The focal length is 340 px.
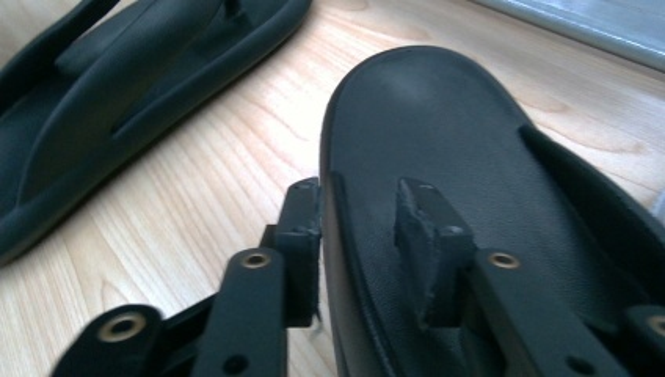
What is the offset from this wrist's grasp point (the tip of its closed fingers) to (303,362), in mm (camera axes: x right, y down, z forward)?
(-20, 63, 27)

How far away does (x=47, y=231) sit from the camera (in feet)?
0.654

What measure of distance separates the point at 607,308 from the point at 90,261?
0.750 feet

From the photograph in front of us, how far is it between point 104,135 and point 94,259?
0.221ft

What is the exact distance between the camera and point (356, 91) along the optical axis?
6.87 inches

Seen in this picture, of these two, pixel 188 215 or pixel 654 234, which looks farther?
pixel 188 215

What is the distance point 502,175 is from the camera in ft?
0.461

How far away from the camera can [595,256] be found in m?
0.112

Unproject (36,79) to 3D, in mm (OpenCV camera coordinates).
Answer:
(-186, -69, 214)

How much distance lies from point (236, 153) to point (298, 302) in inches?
5.21

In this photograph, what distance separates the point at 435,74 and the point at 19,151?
0.240 metres

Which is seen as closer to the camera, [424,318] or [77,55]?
[424,318]

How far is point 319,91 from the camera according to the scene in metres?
0.198

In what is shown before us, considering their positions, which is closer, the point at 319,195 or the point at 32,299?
the point at 319,195

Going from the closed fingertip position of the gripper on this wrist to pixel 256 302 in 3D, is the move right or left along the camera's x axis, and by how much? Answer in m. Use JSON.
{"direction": "left", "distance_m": 0.022}

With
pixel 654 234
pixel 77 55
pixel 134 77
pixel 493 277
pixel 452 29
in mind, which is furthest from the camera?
pixel 77 55

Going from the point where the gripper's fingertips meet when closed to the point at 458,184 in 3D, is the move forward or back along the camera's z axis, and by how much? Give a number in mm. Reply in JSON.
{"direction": "forward", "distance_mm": 27}

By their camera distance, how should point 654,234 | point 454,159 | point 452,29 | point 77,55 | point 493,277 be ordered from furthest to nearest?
1. point 77,55
2. point 452,29
3. point 454,159
4. point 654,234
5. point 493,277

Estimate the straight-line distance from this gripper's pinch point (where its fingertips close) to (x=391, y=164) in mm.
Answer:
48

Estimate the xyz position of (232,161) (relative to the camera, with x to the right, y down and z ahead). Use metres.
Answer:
(-0.055, -0.016, 0.191)

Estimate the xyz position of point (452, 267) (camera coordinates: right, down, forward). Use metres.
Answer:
(0.027, 0.017, 0.075)

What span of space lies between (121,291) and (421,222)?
0.535 ft

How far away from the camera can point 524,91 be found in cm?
16.9

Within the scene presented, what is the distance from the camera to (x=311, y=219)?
0.082 meters

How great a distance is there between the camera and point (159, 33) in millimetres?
166

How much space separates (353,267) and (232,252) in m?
0.096

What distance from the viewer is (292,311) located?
0.079 metres
